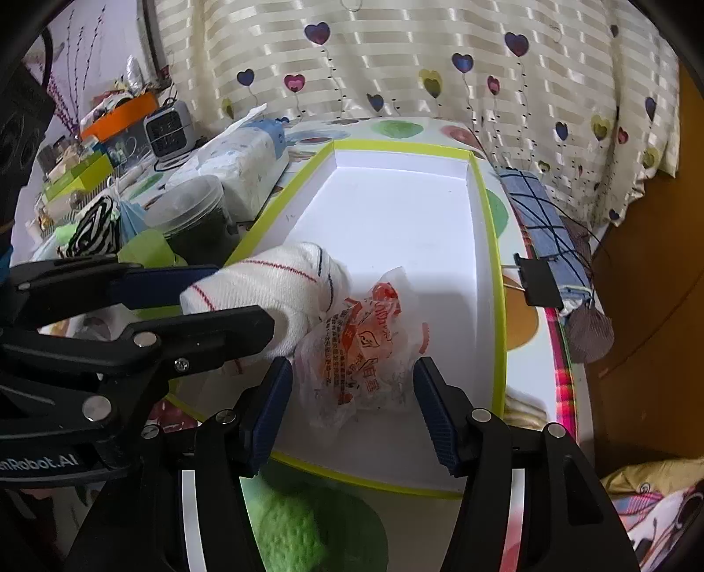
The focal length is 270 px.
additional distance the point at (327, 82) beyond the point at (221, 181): 30.5 cm
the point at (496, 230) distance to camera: 20.3 cm
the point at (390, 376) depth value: 10.9 cm
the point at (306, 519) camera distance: 9.1 cm
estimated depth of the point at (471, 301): 15.5 cm
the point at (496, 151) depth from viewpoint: 53.9 cm
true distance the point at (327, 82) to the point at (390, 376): 66.7 cm
